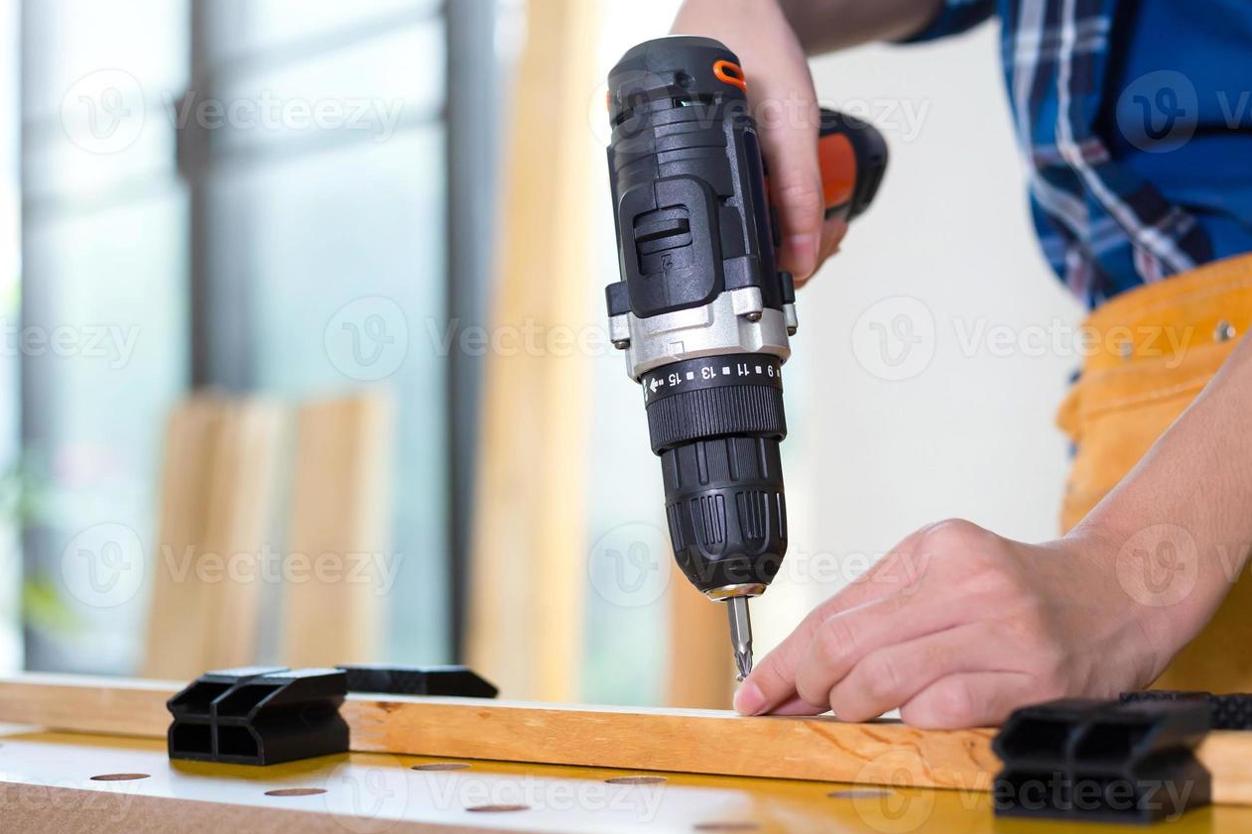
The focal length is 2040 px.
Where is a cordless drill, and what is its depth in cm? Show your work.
Position in the image: (711, 302)
Edge pixels: (698, 40), (742, 678)
Size in pixels = √((742 - 698)² + (678 - 40)²) = 640 px
True size ≈ 24.3 cm
Distance = focal length × true size / size in pixels = 2040 × 24.3 / 640 = 77.5 cm
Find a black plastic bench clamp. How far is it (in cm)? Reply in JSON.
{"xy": [1123, 753], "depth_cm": 61.3}
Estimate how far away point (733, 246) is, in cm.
77.3
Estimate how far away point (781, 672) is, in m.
0.722
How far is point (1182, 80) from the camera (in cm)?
88.3
